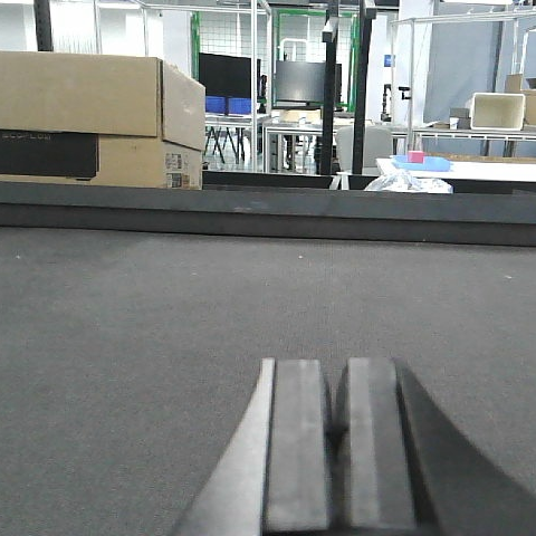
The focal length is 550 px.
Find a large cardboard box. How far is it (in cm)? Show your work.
Pixel: (95, 120)
Opposite edges: (85, 184), (91, 56)
Size in the image = sqrt((91 - 85)^2 + (184 - 56)^2) = 128 px
True size: about 21.4 cm
Depth = focal length * true size / size in the image = 550 * 21.4 / 128 = 92.0 cm
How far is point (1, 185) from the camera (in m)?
0.946
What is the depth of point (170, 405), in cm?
41.8
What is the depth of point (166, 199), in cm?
95.4
